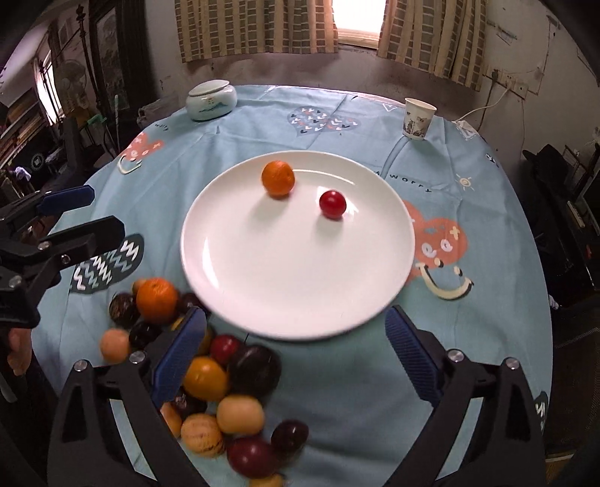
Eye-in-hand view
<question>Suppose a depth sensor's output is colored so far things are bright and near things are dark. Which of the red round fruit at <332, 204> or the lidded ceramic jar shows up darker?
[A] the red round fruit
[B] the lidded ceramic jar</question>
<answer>[A] the red round fruit</answer>
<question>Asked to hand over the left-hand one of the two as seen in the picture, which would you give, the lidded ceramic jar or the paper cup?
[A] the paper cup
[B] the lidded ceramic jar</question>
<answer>[B] the lidded ceramic jar</answer>
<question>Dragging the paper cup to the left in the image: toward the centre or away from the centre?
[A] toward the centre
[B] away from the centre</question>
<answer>[A] toward the centre</answer>
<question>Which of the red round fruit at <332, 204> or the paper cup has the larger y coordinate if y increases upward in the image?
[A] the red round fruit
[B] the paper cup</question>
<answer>[B] the paper cup</answer>
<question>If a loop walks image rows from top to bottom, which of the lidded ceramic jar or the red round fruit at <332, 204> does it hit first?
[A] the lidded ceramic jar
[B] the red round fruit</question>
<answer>[A] the lidded ceramic jar</answer>
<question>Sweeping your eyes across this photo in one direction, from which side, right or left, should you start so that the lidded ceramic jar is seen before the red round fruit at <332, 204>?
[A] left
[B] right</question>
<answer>[A] left</answer>
